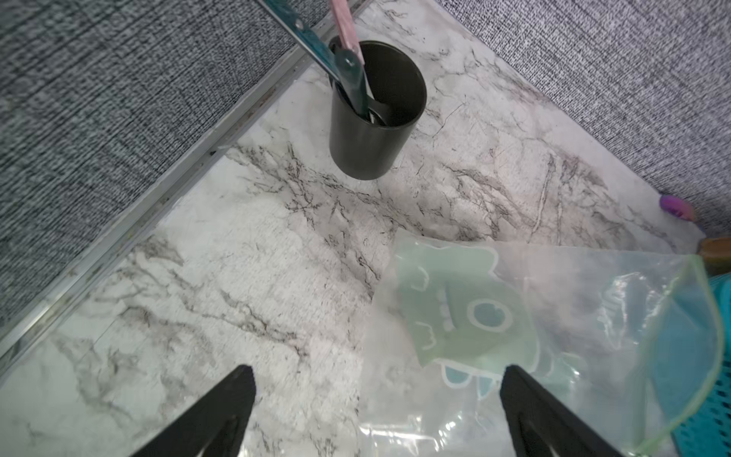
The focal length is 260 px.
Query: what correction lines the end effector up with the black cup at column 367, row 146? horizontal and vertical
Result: For a straight-on approach to the black cup at column 367, row 146, shift the end effector 0.5 centimetres to the left and 4.9 centimetres up.
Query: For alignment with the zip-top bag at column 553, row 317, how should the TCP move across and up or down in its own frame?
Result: To line the gripper up with the zip-top bag at column 553, row 317 in its own frame, it should move 22.3 centimetres to the right and 14.3 centimetres down.
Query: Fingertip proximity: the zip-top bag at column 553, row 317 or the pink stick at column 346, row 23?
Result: In the comparison of the zip-top bag at column 553, row 317 and the pink stick at column 346, row 23, the gripper's nearest is the pink stick.
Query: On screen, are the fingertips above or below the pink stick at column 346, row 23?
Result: In the frame, the fingertips are below the pink stick at column 346, row 23.
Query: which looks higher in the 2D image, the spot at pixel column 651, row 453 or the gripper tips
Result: In the 2D image, the gripper tips appear higher than the spot at pixel column 651, row 453.
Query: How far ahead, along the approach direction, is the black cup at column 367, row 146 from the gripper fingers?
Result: The black cup at column 367, row 146 lies ahead of the gripper tips, along the gripper axis, by 18.0 centimetres.
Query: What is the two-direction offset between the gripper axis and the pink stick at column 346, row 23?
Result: The sideways and vertical offset from the gripper's axis to the pink stick at column 346, row 23 is 2.1 centimetres to the left and 13.4 centimetres up.
